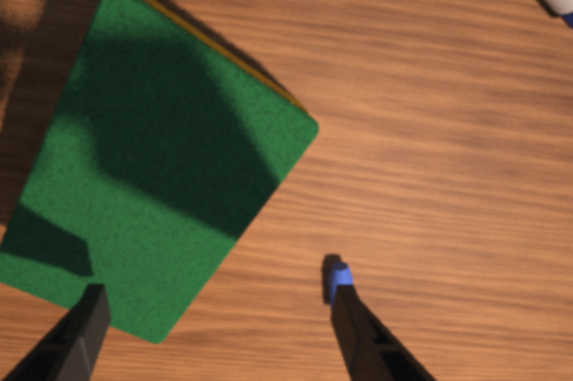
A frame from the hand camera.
**Does the TCP fall short of the surface at (410, 60) after 7.3 cm along its heading? Write 1 for yes and 0 for no.**
0

**Tell me the along-axis distance from the gripper's tips to the sponge at (148, 167).**
1.6 cm ahead.

**How far should the hand move laterally to line up with the sponge at (148, 167)?**
About 2.2 cm to the left, I think.

**how far in front of the tool tip is the surface at (264, 190), along the approach**
1.7 cm more.

**The surface at (410, 60) sideways from the fingers: how far?**
It's 6.6 cm to the right.

**How far in front of the tool tip does the surface at (337, 135) sit along the gripper's axis, ignoring sideways offset?**
Estimated 4.9 cm.

**The surface at (337, 135), left or right of the fingertips, and how much?**
Around 4.4 cm to the right.

**how much do we translate the arm in the plane normal to the approach direction to target the surface at (264, 190)**
Needs 1.4 cm to the right and 3.2 cm up to point at the surface at (264, 190).

